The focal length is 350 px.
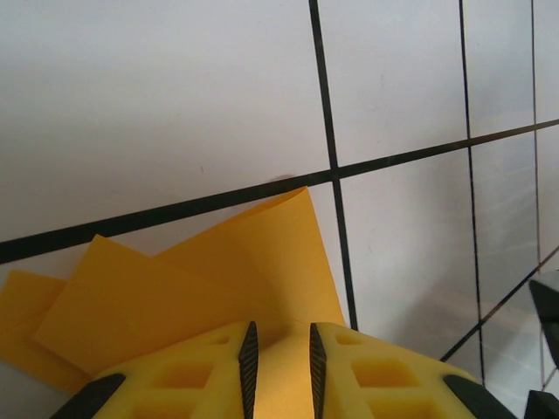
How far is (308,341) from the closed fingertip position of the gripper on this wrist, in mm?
18

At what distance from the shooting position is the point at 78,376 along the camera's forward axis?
0.072m

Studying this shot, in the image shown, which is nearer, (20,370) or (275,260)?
(20,370)

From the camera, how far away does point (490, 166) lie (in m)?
0.191

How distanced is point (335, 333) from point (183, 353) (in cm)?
3.5

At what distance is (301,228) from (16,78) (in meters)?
0.076

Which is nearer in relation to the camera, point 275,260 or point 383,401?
point 383,401

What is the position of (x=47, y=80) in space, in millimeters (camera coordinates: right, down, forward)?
(-44, -25, 66)

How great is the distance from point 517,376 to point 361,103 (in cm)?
22.7

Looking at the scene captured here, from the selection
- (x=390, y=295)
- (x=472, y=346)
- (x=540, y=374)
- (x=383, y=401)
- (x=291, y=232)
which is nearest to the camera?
(x=383, y=401)

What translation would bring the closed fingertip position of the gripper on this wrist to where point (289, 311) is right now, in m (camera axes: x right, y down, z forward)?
(0.002, -0.004, 0.010)

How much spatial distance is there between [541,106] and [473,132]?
0.108 meters

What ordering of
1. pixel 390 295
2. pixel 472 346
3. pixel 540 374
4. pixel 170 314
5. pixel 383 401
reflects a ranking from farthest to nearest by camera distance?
pixel 540 374
pixel 472 346
pixel 390 295
pixel 170 314
pixel 383 401

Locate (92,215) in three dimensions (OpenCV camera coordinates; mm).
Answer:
(-39, 1, 72)

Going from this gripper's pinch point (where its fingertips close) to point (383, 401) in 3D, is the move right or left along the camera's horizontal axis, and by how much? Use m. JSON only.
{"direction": "right", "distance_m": 0.016}

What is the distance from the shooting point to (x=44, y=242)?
6.7cm

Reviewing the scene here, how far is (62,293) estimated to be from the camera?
0.226 feet

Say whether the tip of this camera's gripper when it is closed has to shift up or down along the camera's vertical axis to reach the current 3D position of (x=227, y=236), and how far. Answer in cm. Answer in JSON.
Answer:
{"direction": "up", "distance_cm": 2.8}

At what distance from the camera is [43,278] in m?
0.067

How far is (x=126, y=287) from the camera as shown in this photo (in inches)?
3.01

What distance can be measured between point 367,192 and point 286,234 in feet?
0.134

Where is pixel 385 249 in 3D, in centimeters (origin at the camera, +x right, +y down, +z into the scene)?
(4.2, 1.5, 13.4)

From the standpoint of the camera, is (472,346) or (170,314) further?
(472,346)

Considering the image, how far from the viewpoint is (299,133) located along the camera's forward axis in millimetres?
105

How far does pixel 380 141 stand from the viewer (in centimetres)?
12.9

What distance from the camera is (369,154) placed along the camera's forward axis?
0.412ft
